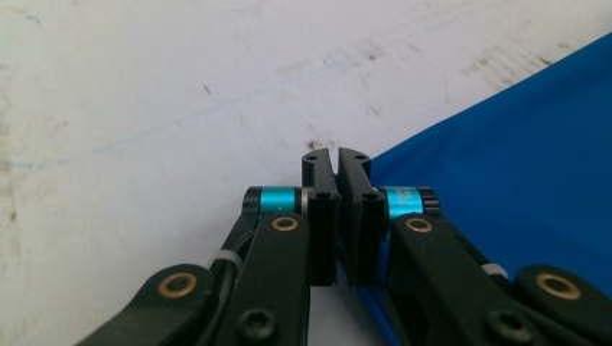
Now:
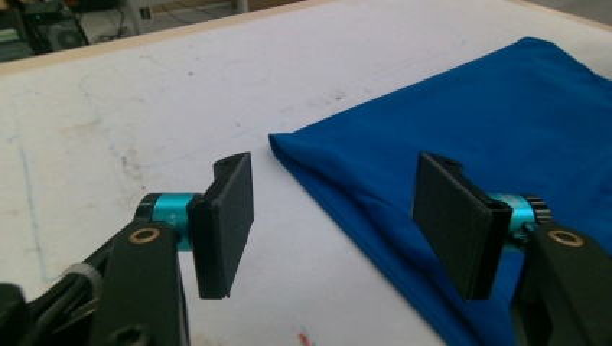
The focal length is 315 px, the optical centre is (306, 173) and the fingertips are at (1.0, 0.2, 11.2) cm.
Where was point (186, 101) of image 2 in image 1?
[121, 33]
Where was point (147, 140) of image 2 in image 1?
[36, 106]
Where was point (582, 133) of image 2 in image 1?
out of view
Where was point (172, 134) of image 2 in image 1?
[87, 99]
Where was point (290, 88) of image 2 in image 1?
[298, 30]
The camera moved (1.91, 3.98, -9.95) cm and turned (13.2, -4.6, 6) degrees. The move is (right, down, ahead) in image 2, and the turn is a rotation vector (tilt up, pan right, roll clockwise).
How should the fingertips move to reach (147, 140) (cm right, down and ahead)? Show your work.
Match in image 1: (36, 106)
Lens distortion: small
Corrected for the turn = (36, 106) rotated by (-13.2, 4.6, -6) degrees = (78, 206)
Parallax in x = 78 - 147 = -69 px
Pixels from centre = 78 - 306 = -228 px
Depth = (focal length * move right - pixels from centre * move ahead) / parallax = (315 * 1.91 - (-228) * (-9.95)) / (-69) = (601.65 - 2268.6) / (-69) = -1666.95 / (-69) = 24.2 cm
Right of the camera = (x - centre x) * depth / focal length = (147 - 306) * 24.2 / 315 = -12.2 cm
Down from the camera = (y - centre y) * depth / focal length = (140 - 173) * 24.2 / 315 = -2.5 cm
Offset = (right, down, depth) - fingertips = (-12.2, -2.5, 24.2) - (1.0, 0.2, 11.2) = (-13.2, -2.7, 13.0) cm
Between the fingers? no
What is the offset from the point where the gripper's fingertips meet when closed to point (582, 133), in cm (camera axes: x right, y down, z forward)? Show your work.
Match in image 1: out of view, so can't triangulate
Depth by eye ~ 26.0 cm
Right of the camera ~ 23.1 cm
Down from the camera ~ -3.3 cm
Offset = (right, down, depth) - fingertips = (23.1, -3.3, 26.0) - (1.0, 0.2, 11.2) = (22.1, -3.5, 14.8) cm
Between the fingers? no
